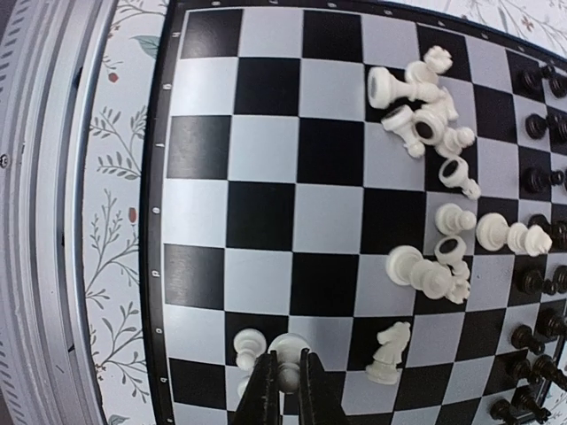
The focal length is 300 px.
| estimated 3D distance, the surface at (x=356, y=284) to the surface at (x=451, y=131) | 8.6 centimetres. |
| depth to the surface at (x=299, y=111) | 13.7 centimetres. |
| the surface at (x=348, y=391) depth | 13.9 centimetres. |
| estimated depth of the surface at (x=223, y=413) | 14.1 centimetres. |
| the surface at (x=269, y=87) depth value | 13.6 centimetres. |
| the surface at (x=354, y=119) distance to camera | 13.6 centimetres. |
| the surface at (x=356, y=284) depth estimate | 13.8 centimetres. |
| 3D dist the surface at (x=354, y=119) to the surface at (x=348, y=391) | 14.0 centimetres. |
